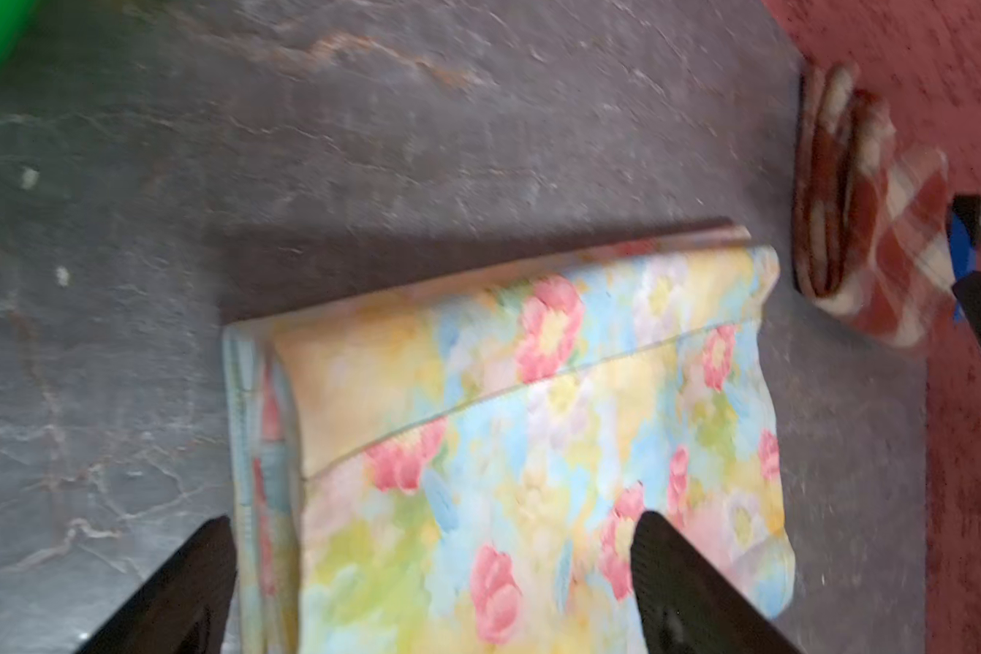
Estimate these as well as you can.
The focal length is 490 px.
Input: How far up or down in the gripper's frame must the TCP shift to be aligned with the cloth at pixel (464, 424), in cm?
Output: Move 5.7 cm down.
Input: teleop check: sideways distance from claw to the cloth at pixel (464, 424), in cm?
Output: Best guess: 1.4 cm right.
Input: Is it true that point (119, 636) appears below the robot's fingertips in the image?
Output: Yes.
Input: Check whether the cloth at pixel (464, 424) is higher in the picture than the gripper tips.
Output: Yes.
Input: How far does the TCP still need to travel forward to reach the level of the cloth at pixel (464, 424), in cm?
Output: 8.9 cm in the pointing direction.
